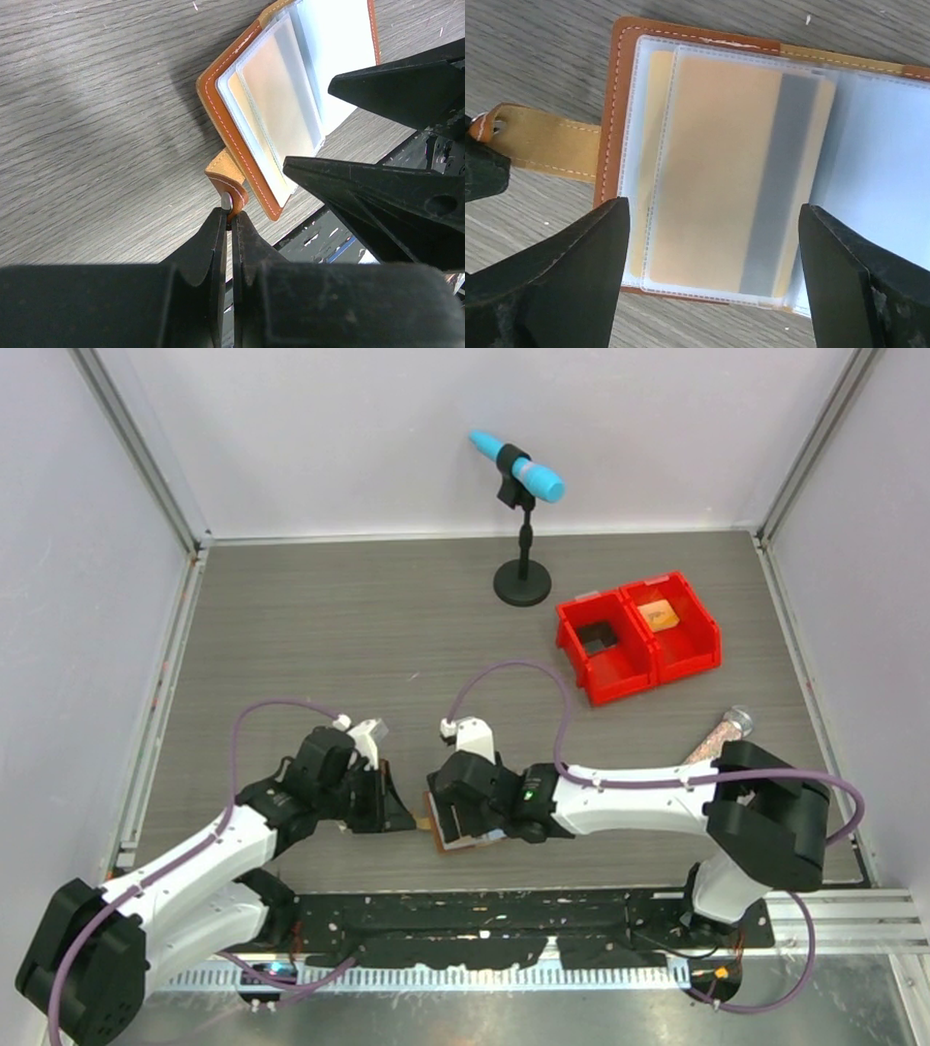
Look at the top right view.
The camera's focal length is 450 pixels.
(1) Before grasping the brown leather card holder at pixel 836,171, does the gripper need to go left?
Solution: No
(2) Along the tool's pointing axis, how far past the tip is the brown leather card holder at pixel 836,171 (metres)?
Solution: 0.016m
